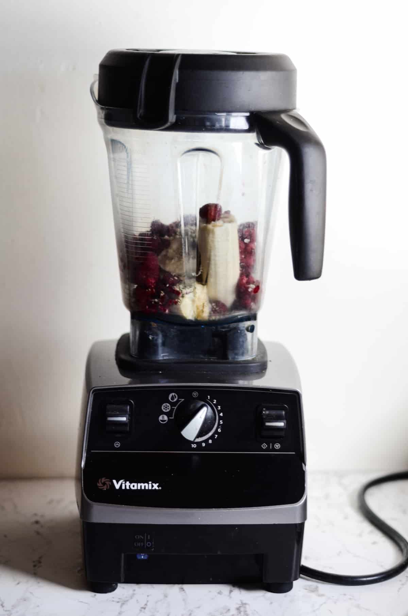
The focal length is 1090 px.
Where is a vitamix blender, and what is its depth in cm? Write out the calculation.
Location: (200, 326)
Edge pixels: (188, 581), (207, 53)
Size in pixels = √((207 − 188)² + (581 − 53)²) = 528 px
Actual size ≈ 44.8 cm
Depth = focal length × actual size ÷ size in pixels = 1090 × 44.8 ÷ 528 = 92.5 cm
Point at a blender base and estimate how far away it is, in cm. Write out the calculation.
Location: (190, 479)
Edge pixels: (88, 355), (290, 588)
Size in pixels = √((290 − 88)² + (588 − 355)²) = 308 px
Actual size ≈ 26.0 cm
Depth = focal length × actual size ÷ size in pixels = 1090 × 26.0 ÷ 308 = 92.0 cm
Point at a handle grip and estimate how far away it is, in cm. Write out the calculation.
Location: (300, 186)
Edge pixels: (286, 112), (316, 277)
Size in pixels = √((316 − 286)² + (277 − 112)²) = 168 px
Actual size ≈ 13.2 cm
Depth = focal length × actual size ÷ size in pixels = 1090 × 13.2 ÷ 168 = 85.6 cm
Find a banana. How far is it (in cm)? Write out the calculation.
Location: (220, 258)
Edge pixels: (221, 216), (222, 302)
Size in pixels = √((222 − 221)² + (302 − 216)²) = 86 px
Actual size ≈ 7.4 cm
Depth = focal length × actual size ÷ size in pixels = 1090 × 7.4 ÷ 86 = 93.8 cm
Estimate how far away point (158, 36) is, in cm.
107.2
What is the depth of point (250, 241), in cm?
94.5
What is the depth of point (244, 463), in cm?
91.9
